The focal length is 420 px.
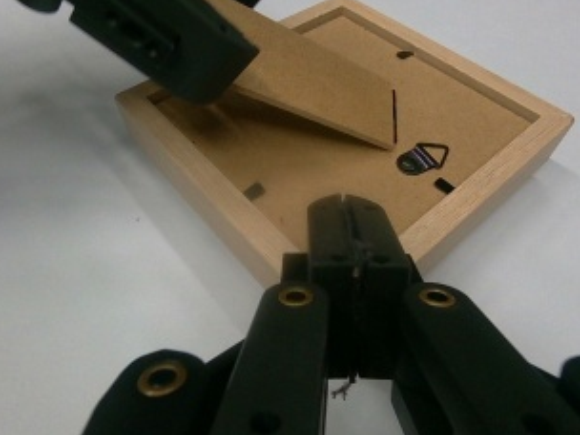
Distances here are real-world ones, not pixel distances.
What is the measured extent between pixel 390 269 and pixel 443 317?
0.012 meters

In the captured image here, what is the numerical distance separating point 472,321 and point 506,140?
0.102 m

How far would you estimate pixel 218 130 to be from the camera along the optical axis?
14.7cm

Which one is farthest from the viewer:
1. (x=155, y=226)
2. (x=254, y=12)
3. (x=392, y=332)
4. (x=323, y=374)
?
(x=155, y=226)

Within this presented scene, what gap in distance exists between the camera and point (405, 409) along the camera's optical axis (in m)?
0.072

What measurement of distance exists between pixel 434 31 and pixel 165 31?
0.185 m

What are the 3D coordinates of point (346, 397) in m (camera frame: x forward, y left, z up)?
(0.121, -0.016, -0.053)

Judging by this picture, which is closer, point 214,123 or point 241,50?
point 241,50

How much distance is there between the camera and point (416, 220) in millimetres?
125

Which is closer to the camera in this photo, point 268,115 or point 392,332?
point 392,332

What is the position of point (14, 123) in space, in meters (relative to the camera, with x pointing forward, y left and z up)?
(0.194, 0.128, 0.044)

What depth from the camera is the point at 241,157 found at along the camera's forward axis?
14.0cm

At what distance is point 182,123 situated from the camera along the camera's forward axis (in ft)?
0.492

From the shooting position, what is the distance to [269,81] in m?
0.128

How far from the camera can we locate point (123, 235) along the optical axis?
0.512 feet

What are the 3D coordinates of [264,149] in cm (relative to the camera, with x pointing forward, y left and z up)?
(14.2, 0.9, 2.3)

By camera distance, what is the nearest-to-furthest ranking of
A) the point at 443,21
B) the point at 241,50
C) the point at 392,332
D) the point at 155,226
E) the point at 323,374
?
the point at 323,374
the point at 392,332
the point at 241,50
the point at 155,226
the point at 443,21

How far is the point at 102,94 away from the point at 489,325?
20.3cm

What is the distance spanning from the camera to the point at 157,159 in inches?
6.11

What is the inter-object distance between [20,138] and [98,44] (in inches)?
2.96

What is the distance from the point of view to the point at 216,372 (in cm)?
6.2
